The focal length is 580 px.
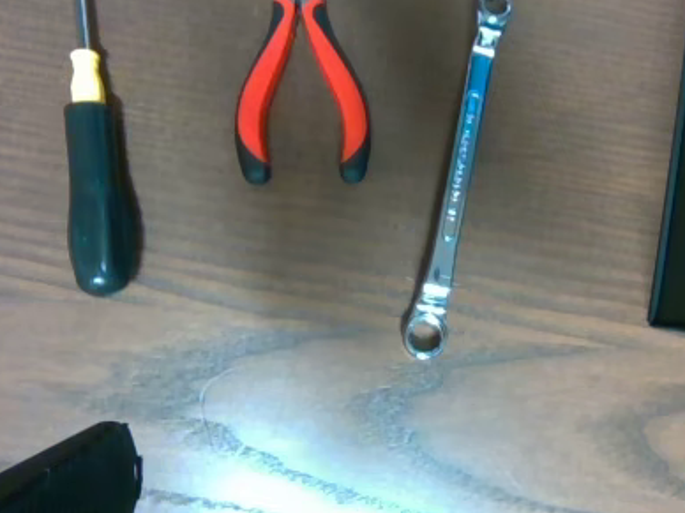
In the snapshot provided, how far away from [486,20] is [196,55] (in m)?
0.13

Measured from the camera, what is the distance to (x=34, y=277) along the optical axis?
0.25m

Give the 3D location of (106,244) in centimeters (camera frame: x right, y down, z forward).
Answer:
(-8.8, -0.5, 23.1)

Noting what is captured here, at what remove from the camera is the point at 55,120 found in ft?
0.83

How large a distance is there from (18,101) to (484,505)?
0.851 feet

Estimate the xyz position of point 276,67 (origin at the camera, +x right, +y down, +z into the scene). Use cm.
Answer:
(-2.7, -8.0, 24.7)

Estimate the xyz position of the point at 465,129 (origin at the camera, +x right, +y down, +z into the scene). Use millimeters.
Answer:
(54, -56, 246)

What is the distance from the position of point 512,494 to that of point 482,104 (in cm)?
17.2

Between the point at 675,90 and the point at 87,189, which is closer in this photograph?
the point at 87,189

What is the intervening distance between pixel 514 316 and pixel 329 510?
11.4cm

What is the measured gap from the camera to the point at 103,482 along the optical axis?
9.1cm

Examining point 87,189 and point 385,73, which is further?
point 385,73

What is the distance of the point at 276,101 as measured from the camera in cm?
25.4

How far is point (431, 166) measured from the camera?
25.2cm

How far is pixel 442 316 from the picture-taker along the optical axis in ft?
0.80

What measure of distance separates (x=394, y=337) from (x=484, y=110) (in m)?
0.11

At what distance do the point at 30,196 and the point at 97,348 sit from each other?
0.07 m

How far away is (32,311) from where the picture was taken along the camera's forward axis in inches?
9.79

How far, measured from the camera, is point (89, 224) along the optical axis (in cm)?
23.1

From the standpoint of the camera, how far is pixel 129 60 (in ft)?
0.84
